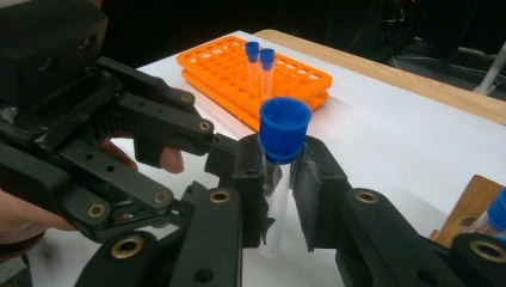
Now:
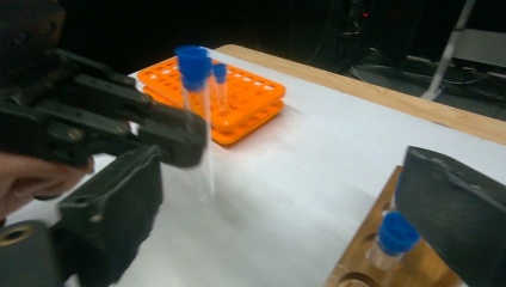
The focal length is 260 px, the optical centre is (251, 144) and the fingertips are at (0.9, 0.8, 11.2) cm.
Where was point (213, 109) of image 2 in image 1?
[254, 97]
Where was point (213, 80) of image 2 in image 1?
[257, 66]
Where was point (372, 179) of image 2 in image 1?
[432, 186]
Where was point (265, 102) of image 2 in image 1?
[310, 92]
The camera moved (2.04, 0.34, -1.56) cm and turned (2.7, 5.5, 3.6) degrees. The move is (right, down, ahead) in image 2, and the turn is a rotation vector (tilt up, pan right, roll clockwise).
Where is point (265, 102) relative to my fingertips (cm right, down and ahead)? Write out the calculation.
In image 1: (310, 92)
Lens distortion: small
Corrected for the turn = (310, 92) rotated by (-2.7, -5.5, -3.6) degrees = (281, 103)
Parallax in x = 281 - 265 = 16 px
Pixels from centre = 281 - 251 = 30 px
Depth = (focal length * move right - pixels from centre * move ahead) / parallax = (260 * 2.04 - 30 * (-1.56)) / 16 = (530.4 - (-46.8)) / 16 = 577.2 / 16 = 36.1 cm
Right of the camera = (x - centre x) * depth / focal length = (265 - 251) * 36.1 / 260 = 1.9 cm
Down from the camera = (y - centre y) * depth / focal length = (102 - 144) * 36.1 / 260 = -5.8 cm
Offset = (right, down, depth) - fingertips = (1.9, -5.8, 36.1) - (0.9, 0.8, 11.2) = (1.0, -6.6, 24.9) cm
Would closing now pinch that exact spot? no
